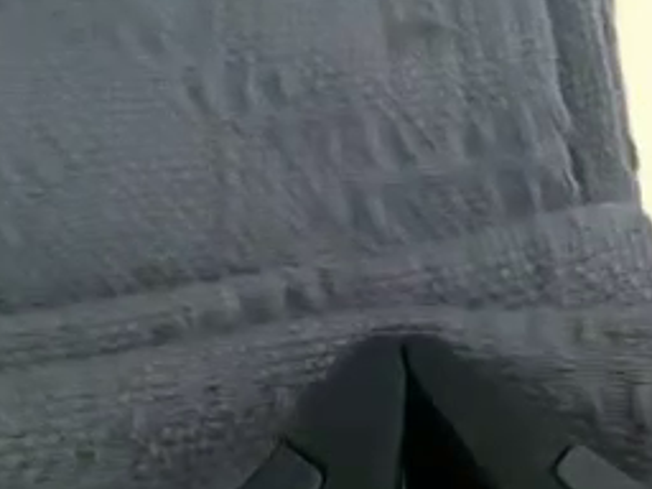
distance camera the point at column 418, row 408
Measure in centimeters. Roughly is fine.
I'd say 9 cm.
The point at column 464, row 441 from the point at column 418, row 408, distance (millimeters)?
Roughly 12 mm.
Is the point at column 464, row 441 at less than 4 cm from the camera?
no
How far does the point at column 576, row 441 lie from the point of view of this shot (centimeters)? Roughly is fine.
It's roughly 7 cm from the lens.
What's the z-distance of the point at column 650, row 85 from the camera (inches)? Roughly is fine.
About 6 in.
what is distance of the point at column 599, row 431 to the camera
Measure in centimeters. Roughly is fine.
11 cm.
